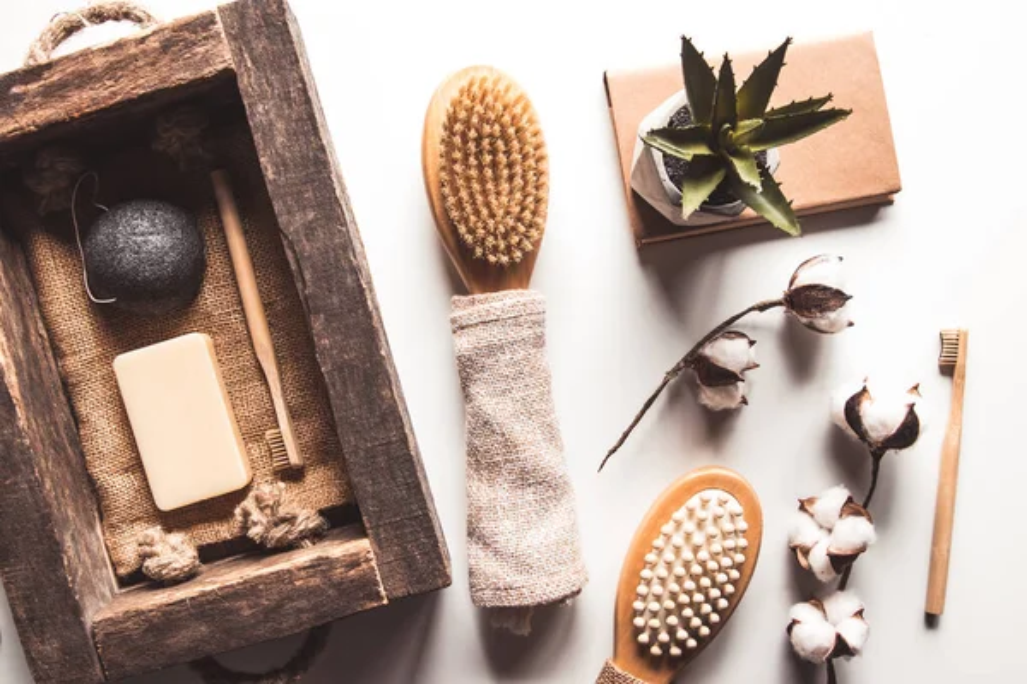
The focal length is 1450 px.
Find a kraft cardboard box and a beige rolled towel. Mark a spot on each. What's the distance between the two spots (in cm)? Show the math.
Kraft cardboard box: pixel (803, 163), depth ≈ 91.6 cm
Beige rolled towel: pixel (512, 460), depth ≈ 88.4 cm
Difference in the image plane ≈ 26.0 cm
Depth difference = 91.6 - 88.4 = 3.2 cm
Straight-line distance = √(difference in the image plane² + depth difference²) = √(26.0² + 3.2²) = 26.2 cm
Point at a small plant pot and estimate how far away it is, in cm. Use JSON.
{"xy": [661, 176], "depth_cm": 85.7}
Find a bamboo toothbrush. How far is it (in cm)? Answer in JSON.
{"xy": [255, 324], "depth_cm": 86.8}
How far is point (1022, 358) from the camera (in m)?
0.947
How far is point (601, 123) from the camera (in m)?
0.929
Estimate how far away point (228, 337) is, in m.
0.883
